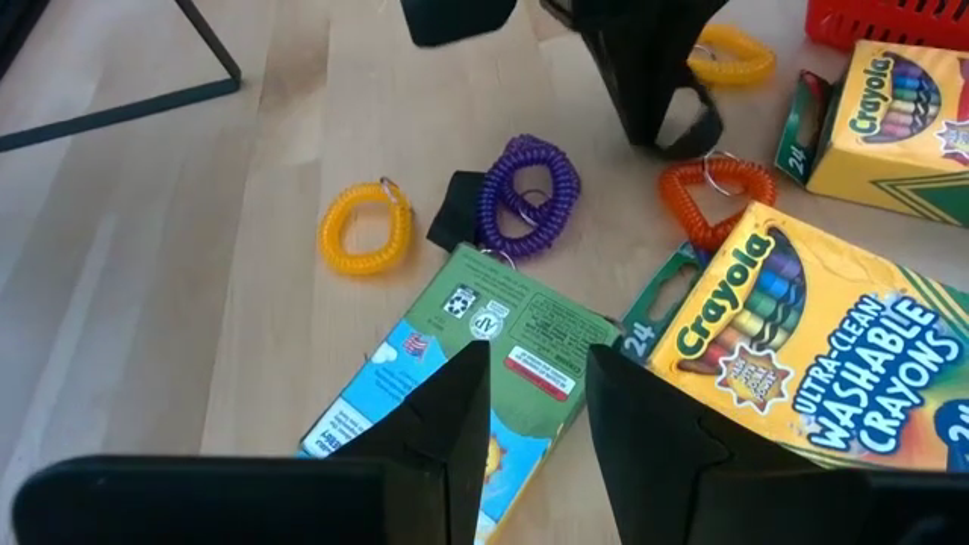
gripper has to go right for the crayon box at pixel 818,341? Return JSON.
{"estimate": true}
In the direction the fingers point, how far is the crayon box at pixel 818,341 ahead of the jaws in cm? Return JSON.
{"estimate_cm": 4.6}
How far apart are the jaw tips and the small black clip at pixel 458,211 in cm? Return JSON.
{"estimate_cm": 13.6}
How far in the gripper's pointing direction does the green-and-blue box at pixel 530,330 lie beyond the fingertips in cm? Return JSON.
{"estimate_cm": 6.5}
